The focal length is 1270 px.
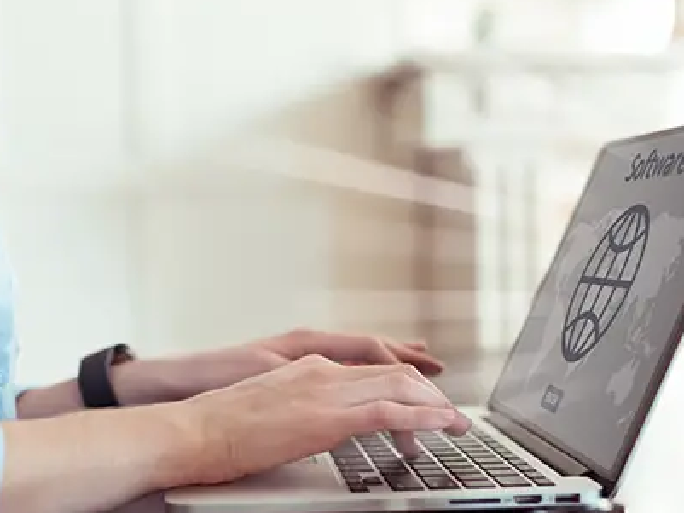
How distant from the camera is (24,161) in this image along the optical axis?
277 cm

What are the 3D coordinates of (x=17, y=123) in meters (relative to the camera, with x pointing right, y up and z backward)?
(-0.72, 0.29, -2.77)

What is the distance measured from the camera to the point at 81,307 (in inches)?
111

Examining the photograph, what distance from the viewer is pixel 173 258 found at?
2895 millimetres

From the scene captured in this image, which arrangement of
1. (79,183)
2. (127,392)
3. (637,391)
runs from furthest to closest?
(79,183) > (127,392) > (637,391)

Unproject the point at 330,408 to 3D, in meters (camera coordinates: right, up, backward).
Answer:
(-0.01, -0.09, -0.74)

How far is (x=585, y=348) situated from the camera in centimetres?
84

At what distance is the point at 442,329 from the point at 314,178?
47cm

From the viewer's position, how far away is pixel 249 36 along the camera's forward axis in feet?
9.74

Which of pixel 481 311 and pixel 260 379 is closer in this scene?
pixel 260 379

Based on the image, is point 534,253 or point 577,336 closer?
point 577,336

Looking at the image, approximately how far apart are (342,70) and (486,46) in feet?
1.14

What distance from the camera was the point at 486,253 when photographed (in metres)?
2.89

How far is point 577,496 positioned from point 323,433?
15 cm

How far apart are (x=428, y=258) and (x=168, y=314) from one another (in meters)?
0.64

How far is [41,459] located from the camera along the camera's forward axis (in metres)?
0.65

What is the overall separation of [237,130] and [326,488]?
7.53 ft

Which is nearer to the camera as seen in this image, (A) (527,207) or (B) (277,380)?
(B) (277,380)

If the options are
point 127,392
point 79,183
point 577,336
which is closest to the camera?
point 577,336

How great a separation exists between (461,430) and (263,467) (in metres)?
0.12

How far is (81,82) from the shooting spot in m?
2.83

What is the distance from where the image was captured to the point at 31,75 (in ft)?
9.14

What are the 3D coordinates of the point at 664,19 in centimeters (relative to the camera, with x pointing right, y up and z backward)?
(78, 58, -315)
